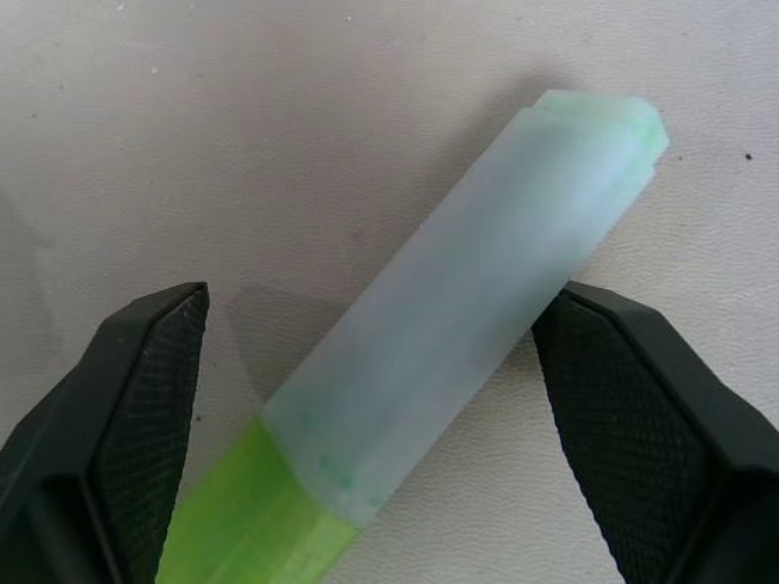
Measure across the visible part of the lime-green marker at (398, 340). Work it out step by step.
Physical size ~ 2.4 cm
Edge pixels: (354, 302), (468, 400)
Apparent size = sqrt((468 - 354)**2 + (400 - 302)**2) = 150 px
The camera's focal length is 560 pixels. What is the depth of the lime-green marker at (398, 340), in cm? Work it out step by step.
Distance = focal length * physical size / apparent size = 560 * 2.4 / 150 = 9.0 cm
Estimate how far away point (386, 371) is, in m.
0.087
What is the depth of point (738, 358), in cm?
9.7
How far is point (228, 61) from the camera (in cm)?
11.6
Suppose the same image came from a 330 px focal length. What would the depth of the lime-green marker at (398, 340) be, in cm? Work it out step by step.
Distance = focal length * physical size / apparent size = 330 * 2.4 / 150 = 5.3 cm
